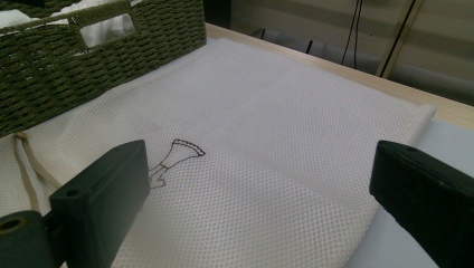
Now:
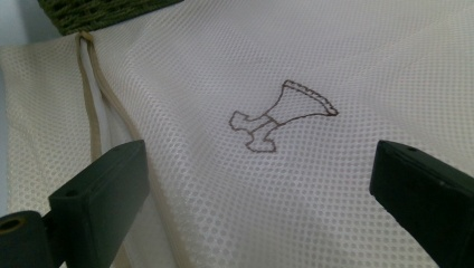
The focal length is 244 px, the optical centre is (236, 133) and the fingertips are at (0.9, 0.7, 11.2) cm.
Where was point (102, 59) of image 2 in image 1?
[35, 150]
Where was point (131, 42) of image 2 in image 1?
[59, 133]
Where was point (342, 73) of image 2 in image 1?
[210, 128]
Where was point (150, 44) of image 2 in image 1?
[74, 132]
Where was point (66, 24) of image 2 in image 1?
[1, 128]
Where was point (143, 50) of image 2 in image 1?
[69, 138]
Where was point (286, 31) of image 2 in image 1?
[175, 106]
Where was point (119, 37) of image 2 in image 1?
[48, 131]
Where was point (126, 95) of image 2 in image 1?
[57, 171]
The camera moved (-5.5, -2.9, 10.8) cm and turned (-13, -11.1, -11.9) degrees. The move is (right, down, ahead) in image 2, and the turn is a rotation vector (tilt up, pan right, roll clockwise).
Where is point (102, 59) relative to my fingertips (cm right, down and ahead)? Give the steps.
In image 1: (35, 150)
Lens distortion: small
With the camera's turn undone = (35, 150) rotated by (13, 11.1, 11.9) degrees = (106, 62)
Parallax in x = 106 - 102 = 4 px, too small to triangulate
Depth by eye ≈ 22.9 cm
Right of the camera = (x - centre x) * depth / focal length = (102 - 236) * 22.9 / 244 = -12.6 cm
Down from the camera = (y - centre y) * depth / focal length = (59 - 133) * 22.9 / 244 = -6.9 cm
From the fingertips = (right, down, depth) - fingertips = (-12.6, -6.9, 22.9) - (0.9, 0.7, 11.2) = (-13.5, -7.6, 11.7) cm
Between the fingers? no
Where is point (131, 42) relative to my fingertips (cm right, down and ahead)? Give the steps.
In image 1: (59, 133)
Lens distortion: small
With the camera's turn undone = (59, 133) rotated by (13, 11.1, 11.9) degrees = (126, 50)
Parallax in y = 50 - 42 = 8 px, too small to triangulate
Depth by eye ≈ 24.3 cm
Right of the camera = (x - centre x) * depth / focal length = (131 - 236) * 24.3 / 244 = -10.5 cm
Down from the camera = (y - centre y) * depth / focal length = (42 - 133) * 24.3 / 244 = -9.1 cm
From the fingertips = (right, down, depth) - fingertips = (-10.5, -9.1, 24.3) - (0.9, 0.7, 11.2) = (-11.4, -9.8, 13.1) cm
Between the fingers? no
